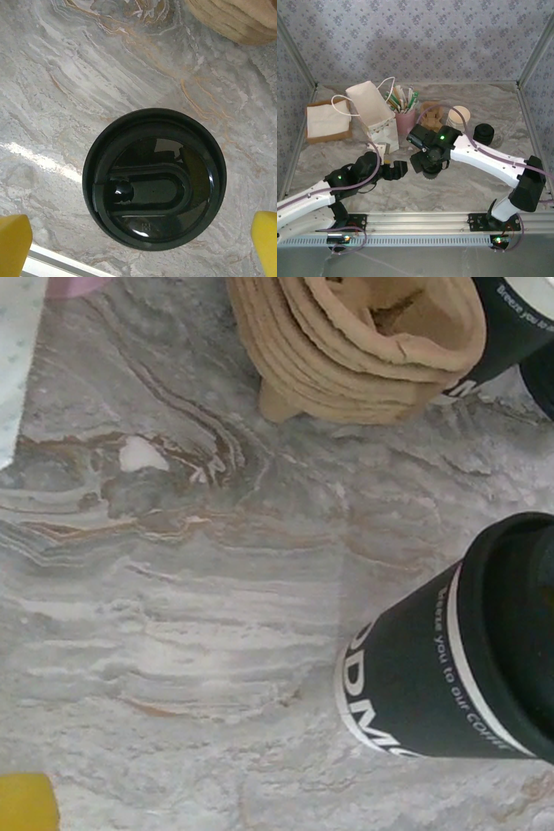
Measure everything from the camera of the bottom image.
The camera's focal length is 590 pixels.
What's the z-distance of the takeout coffee at pixel (458, 660) from the camera?
=> about 18.6 cm
Relative to my fingertips, how far to the side is the takeout coffee at pixel (458, 660)?
=> 4.3 cm right
